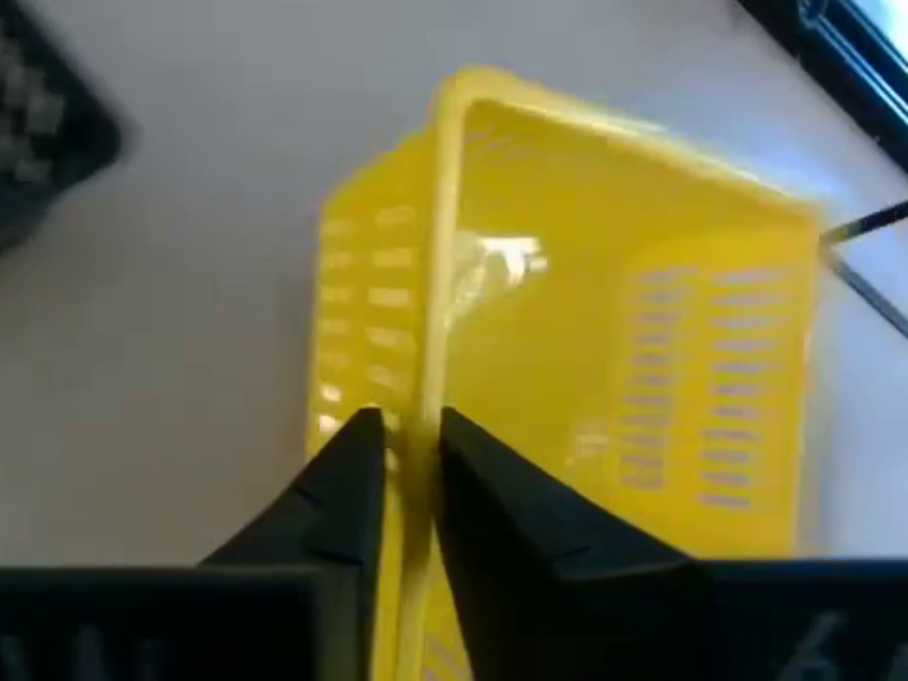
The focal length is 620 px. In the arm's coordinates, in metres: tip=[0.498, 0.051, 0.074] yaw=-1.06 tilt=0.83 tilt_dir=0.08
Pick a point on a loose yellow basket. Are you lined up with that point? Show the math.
Loose yellow basket: pixel (591, 360)
Going straight down, the gripper lands at: (304, 496)
Error right in the image: about 0.083 m
Error up in the image: about 0.044 m
Image right, in the arm's axes = (cos(yaw), sin(yaw)) = (cos(-1.06), sin(-1.06)) = (0.489, -0.872)
Image up, in the arm's axes = (-sin(yaw), cos(yaw)) = (0.872, 0.489)
Move = error right * image right + error up * image up = 0.083 * (0.489, -0.872) + 0.044 * (0.872, 0.489) = (0.079, -0.051) m
Goal = tip + move = (0.498, 0.051) + (0.079, -0.051) = (0.577, 0.000) m
Distance to move = sqrt(0.079^2 + (-0.051)^2) = 0.094 m
Lined up (within 0.02 m)? 0.094 >= 0.02, so no
